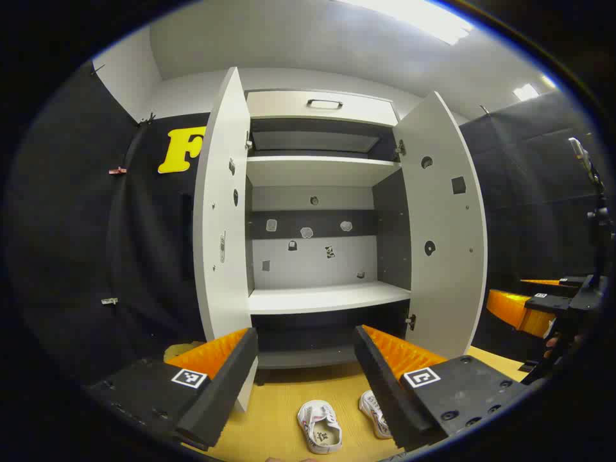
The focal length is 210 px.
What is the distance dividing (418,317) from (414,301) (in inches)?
2.19

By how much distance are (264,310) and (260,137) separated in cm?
65.3

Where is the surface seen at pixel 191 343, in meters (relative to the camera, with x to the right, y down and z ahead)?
(-0.563, 0.618, 0.731)

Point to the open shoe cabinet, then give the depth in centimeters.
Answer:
[319,298], 57.8 centimeters

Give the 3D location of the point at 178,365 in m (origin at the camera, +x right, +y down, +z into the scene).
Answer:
(-0.072, 0.085, 0.072)

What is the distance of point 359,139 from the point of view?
2.262 feet

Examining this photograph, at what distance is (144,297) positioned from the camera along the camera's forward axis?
27.86 inches

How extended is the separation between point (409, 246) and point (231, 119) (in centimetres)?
59.3

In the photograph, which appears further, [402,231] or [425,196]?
[402,231]

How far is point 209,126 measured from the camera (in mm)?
248

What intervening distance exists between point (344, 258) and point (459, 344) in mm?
566

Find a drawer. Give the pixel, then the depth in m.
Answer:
(322, 106), 0.543 m

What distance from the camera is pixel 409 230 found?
55.9 centimetres

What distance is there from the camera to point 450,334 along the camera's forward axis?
32.5 cm

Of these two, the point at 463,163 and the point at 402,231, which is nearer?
the point at 463,163

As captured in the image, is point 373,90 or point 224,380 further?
point 373,90

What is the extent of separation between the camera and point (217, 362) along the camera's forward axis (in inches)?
3.41

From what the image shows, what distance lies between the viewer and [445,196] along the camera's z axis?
381 millimetres

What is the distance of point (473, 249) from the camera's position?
0.984ft

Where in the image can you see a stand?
(596, 215)
